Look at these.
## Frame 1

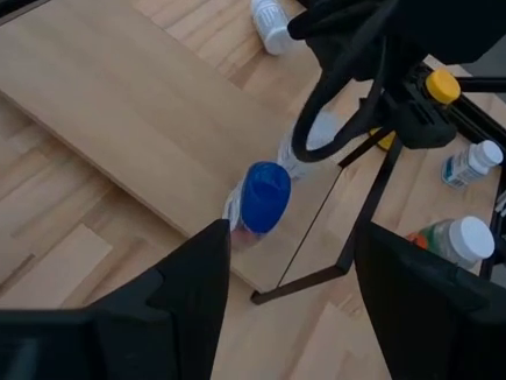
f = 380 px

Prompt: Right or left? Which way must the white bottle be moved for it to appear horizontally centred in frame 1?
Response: left

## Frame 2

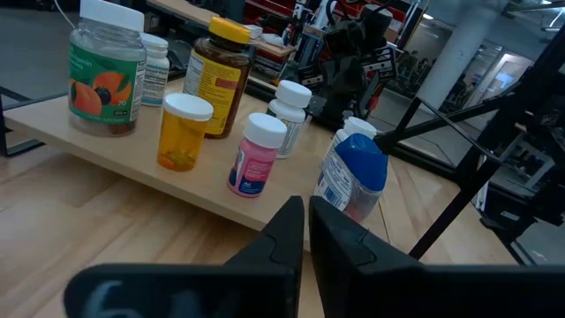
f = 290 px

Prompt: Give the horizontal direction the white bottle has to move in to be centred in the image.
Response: right

